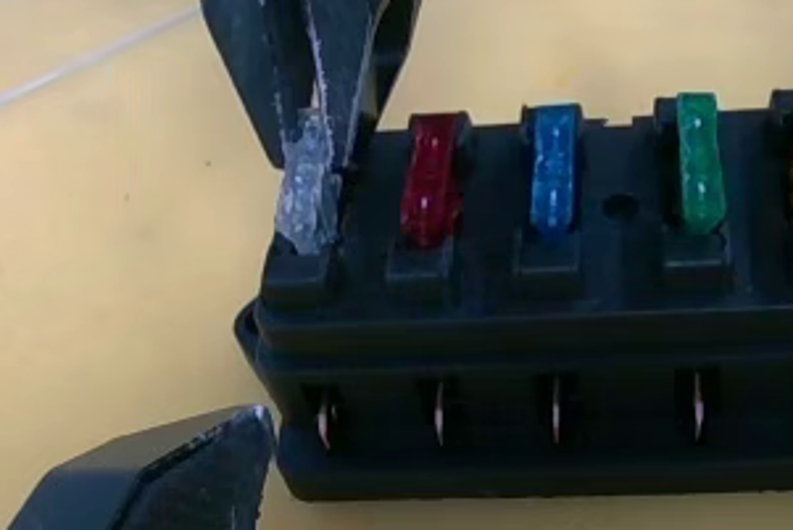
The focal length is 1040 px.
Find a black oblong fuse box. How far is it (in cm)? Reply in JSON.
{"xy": [728, 301], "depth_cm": 12.6}
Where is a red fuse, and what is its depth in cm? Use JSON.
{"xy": [430, 209], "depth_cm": 12.9}
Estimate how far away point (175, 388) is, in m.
0.161
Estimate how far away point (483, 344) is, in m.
0.130
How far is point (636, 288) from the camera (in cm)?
12.8
